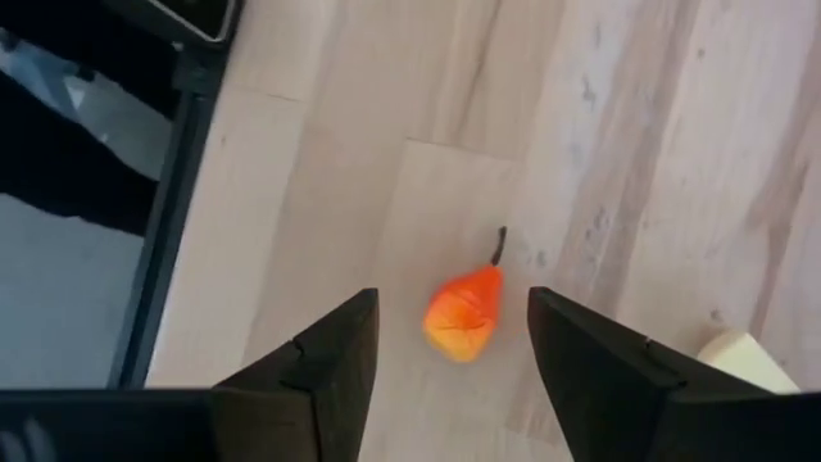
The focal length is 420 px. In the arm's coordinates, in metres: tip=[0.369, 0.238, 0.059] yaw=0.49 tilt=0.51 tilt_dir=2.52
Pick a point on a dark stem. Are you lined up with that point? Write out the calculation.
Dark stem: at (500, 245)
Spot straight below the gripper: (467, 297)
Offset right in the picture ≈ 0.011 m
Offset up in the picture ≈ 0.019 m
Picture right, in the arm's axes = (cos(yaw), sin(yaw)) = (cos(0.49), sin(0.49)) = (0.882, 0.471)
Picture up, in the arm's axes = (-sin(yaw), cos(yaw)) = (-0.471, 0.882)
Move = offset right × picture right + offset up × picture up = 0.011 × (0.882, 0.471) + 0.019 × (-0.471, 0.882) = (0.001, 0.022) m
New position = tip + move = (0.369, 0.238) + (0.001, 0.022) = (0.370, 0.260) m
Length of the move = √(0.001² + 0.022²) = 0.022 m
Lined up (within 0.02 m)? 0.022 ≥ 0.02, so no
